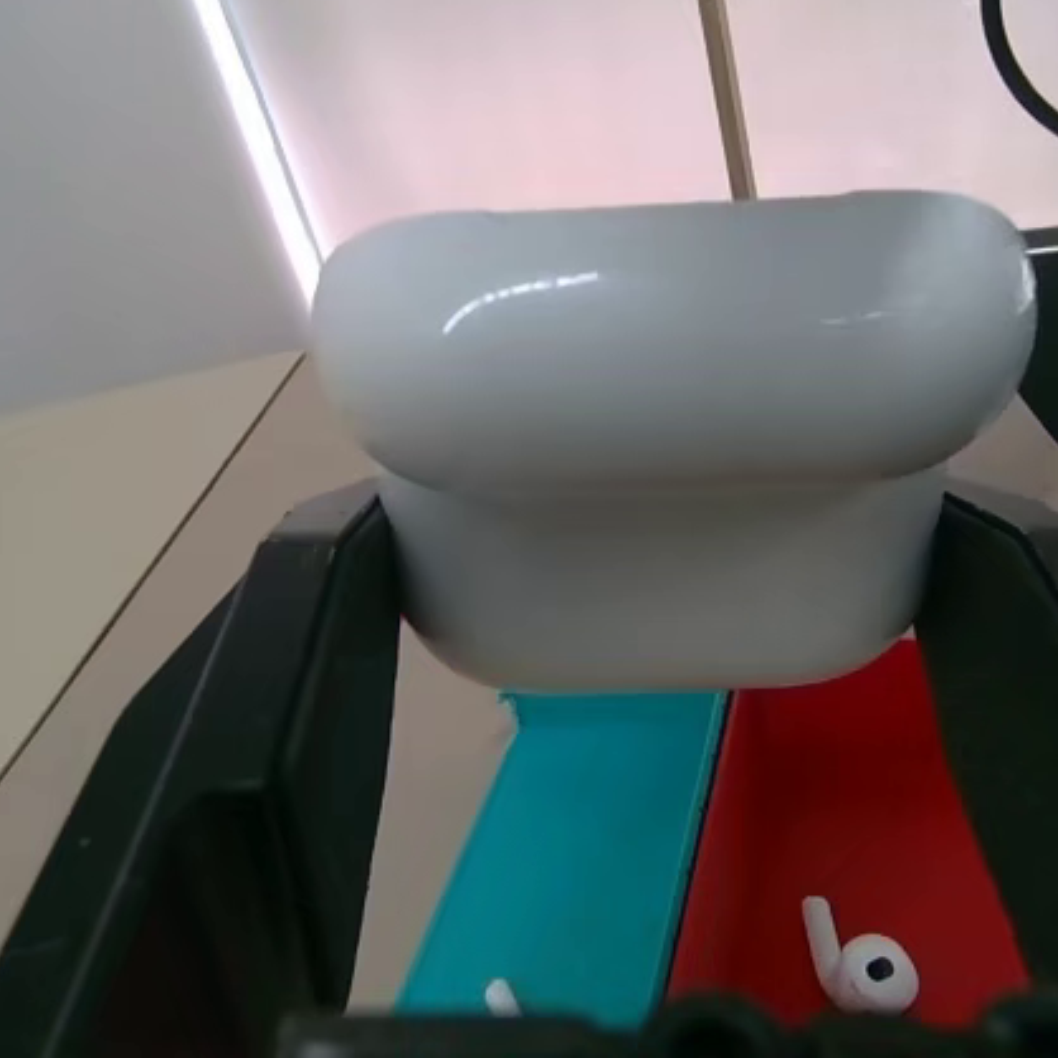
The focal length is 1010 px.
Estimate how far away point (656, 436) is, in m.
0.07
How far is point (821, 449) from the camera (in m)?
0.07
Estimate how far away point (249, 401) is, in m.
0.62
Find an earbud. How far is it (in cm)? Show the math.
Pixel: (869, 975)
Endpoints: (830, 1000), (868, 934)
Size in the image = sqrt((868 - 830)^2 + (1000 - 934)^2) = 76 px
Real size: about 1.5 cm
Depth = focal length * real size / size in the image = 1010 * 1.5 / 76 = 19.9 cm
